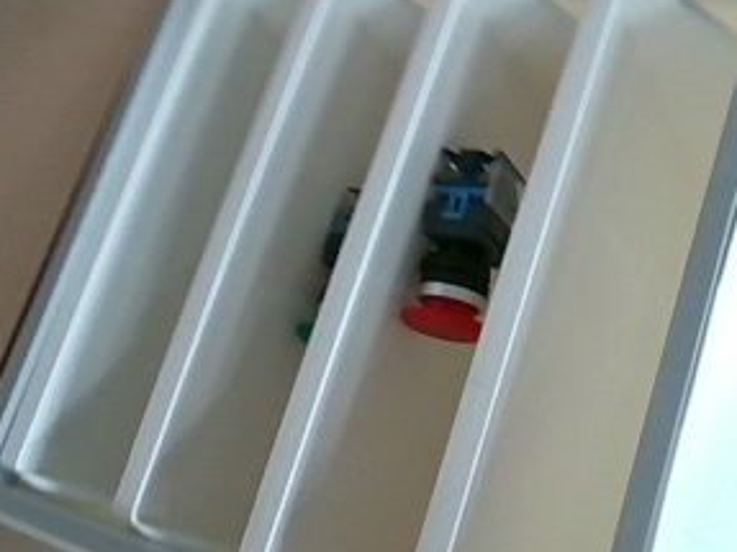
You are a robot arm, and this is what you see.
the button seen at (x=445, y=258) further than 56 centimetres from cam No
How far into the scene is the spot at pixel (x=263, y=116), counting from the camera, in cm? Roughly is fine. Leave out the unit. 43
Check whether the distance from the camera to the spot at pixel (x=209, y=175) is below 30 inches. Yes
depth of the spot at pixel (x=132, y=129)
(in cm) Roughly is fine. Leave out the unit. 46
